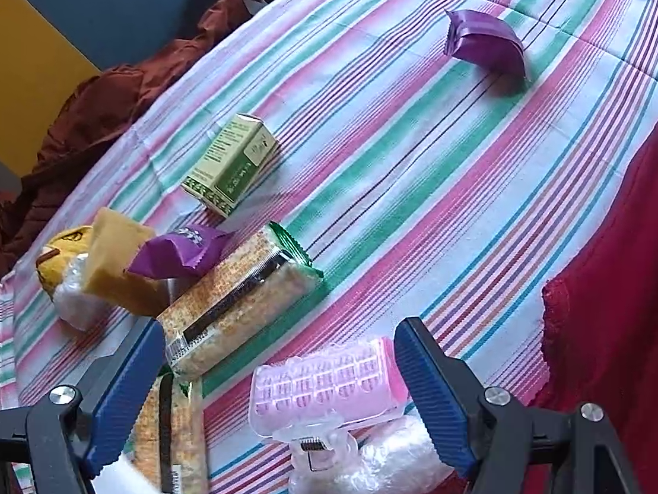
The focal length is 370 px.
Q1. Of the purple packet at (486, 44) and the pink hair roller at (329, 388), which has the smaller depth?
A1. The pink hair roller.

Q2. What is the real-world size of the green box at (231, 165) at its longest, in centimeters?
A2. 7.1 centimetres.

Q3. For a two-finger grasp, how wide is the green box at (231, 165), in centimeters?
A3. 4.3 centimetres.

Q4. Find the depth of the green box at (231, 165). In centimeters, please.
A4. 25.0 centimetres.

